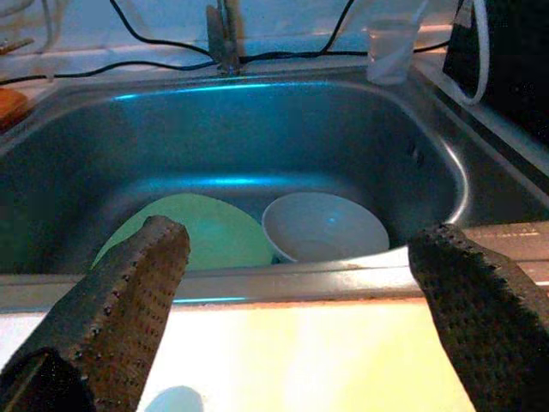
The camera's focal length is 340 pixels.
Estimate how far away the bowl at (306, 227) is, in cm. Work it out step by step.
Actual span ≈ 15.9 cm
Endpoints: (263, 230), (380, 222)
Span in pixels = sqrt((380 - 263)^2 + (230 - 222)^2) = 117 px
Depth = focal length * actual span / span in pixels = 340 * 15.9 / 117 = 46.2 cm
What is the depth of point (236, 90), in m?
0.502
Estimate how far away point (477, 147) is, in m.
0.318
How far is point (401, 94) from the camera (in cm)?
43.7
